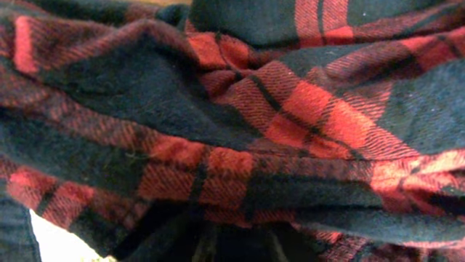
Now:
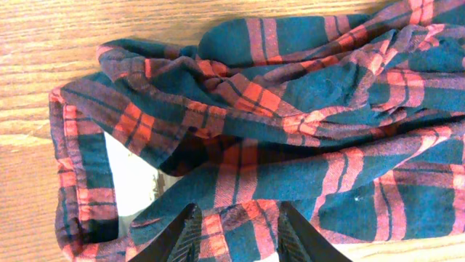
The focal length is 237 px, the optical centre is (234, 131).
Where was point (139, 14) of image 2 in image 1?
out of view
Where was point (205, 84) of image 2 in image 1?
[204, 83]
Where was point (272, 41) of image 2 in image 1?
[336, 0]
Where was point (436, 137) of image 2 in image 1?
out of view
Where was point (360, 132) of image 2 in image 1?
out of view
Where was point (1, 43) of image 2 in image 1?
out of view
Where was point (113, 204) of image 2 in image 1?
out of view
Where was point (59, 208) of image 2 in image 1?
out of view
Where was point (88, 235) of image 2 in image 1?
out of view
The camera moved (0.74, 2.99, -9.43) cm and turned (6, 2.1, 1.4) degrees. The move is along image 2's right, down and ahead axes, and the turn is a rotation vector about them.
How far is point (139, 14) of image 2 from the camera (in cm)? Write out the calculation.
In image 1: out of view, so can't triangulate
Depth by eye ≈ 22.2 cm
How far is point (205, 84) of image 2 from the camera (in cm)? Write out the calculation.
In image 1: (204, 83)
Lens distortion: small
With the camera's turn undone = (204, 83) rotated by (-6, -2.1, -1.4) degrees = (195, 109)
Parallax in y = 109 − 84 = 25 px
Pixels from centre = 109 − 131 = -22 px
Depth = (focal length × move down − pixels from centre × move ahead) / parallax = (237 × 2.99 − (-22) × (-9.43)) / 25 = (708.63 − 207.46) / 25 = 501.17 / 25 = 20.0 cm
